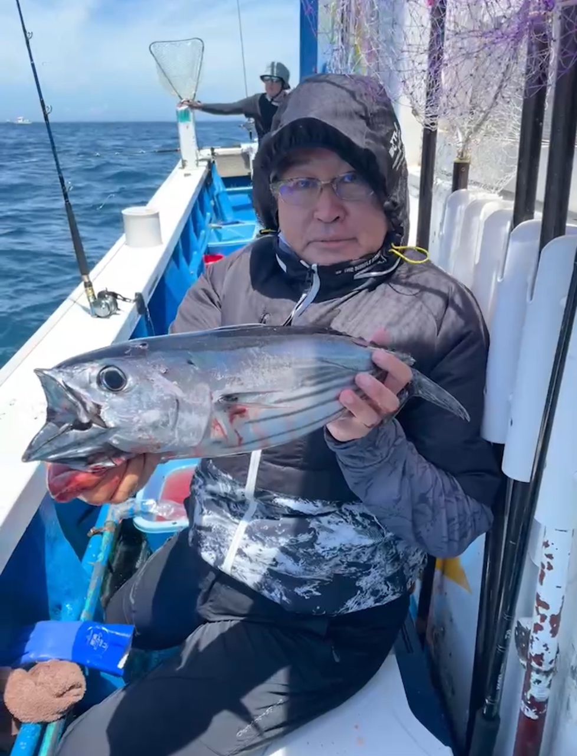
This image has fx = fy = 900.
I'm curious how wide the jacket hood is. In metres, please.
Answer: 0.26 metres
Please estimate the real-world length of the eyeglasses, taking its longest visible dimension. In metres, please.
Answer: 0.15 metres
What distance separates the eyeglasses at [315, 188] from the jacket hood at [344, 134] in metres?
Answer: 0.10 metres
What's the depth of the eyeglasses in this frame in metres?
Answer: 1.37 metres
